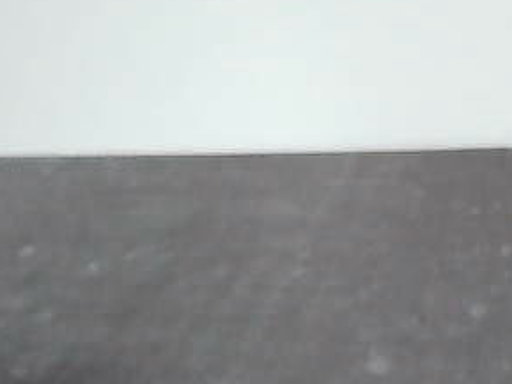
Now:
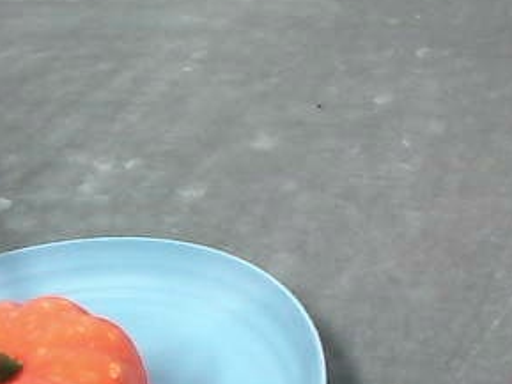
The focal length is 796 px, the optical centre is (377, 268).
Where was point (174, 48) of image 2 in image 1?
[281, 247]
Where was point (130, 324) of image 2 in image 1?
out of view
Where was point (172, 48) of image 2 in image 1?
[279, 247]
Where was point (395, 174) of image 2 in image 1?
out of view
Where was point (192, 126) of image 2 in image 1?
[311, 345]
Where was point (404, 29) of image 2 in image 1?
[486, 221]
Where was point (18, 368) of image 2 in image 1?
out of view
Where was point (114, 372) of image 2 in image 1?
out of view
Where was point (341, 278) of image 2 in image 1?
out of view
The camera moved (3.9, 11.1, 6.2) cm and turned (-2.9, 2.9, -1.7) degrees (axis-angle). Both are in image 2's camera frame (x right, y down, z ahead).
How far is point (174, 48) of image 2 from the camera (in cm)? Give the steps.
Same point in image 1: (281, 247)
Lens distortion: small
Corrected for the turn = (281, 247) rotated by (2.9, -2.9, 1.7) degrees = (241, 203)
Shift in y = 203 − 48 = 155 px
Pixels from centre = 203 − 268 = -65 px
Depth = (focal length × move down − pixels from centre × move ahead) ÷ shift = (796 × 11.1 − (-65) × 6.2) ÷ 155 = (8835.6 − (-403)) ÷ 155 = 9238.6 ÷ 155 = 59.6 cm
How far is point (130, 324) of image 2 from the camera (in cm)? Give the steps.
Same point in image 1: out of view, so can't triangulate
Depth ≈ 33.2 cm
